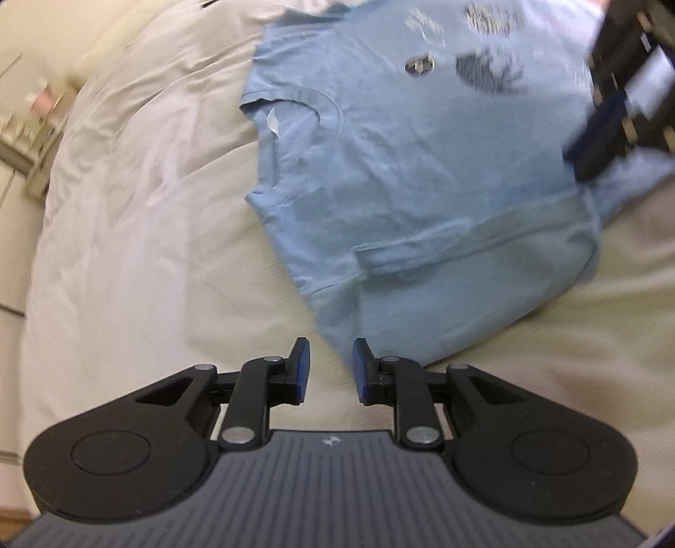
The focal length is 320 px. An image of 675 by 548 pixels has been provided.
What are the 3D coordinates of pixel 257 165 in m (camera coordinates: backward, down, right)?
(-0.293, -0.106, -0.076)

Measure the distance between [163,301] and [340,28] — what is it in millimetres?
409

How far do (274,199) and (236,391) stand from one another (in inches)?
7.73

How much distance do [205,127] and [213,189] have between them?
126 mm

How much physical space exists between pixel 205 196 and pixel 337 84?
7.24 inches

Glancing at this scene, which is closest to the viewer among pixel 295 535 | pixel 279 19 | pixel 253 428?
pixel 295 535

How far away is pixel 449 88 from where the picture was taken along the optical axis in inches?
8.77

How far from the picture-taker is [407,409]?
0.244 feet

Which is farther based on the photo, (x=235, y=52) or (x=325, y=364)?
(x=235, y=52)

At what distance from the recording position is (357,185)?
0.768ft

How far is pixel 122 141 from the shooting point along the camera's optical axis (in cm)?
48.8

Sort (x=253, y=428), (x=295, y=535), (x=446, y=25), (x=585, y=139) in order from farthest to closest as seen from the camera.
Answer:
(x=446, y=25), (x=585, y=139), (x=253, y=428), (x=295, y=535)

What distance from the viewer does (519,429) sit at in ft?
0.18

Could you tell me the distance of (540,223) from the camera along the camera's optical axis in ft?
0.47

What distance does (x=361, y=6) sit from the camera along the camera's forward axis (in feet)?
1.08

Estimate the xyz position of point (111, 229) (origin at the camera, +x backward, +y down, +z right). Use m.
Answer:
(-0.366, -0.062, -0.318)

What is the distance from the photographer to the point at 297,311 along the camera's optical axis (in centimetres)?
21.3

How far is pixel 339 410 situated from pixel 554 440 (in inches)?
4.95

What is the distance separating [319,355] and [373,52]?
1.046 feet

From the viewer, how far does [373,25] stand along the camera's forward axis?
306mm

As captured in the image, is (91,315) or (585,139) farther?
(91,315)

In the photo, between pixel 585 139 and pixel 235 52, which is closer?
pixel 585 139

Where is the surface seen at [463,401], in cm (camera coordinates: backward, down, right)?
(-7.6, 3.5, 3.5)
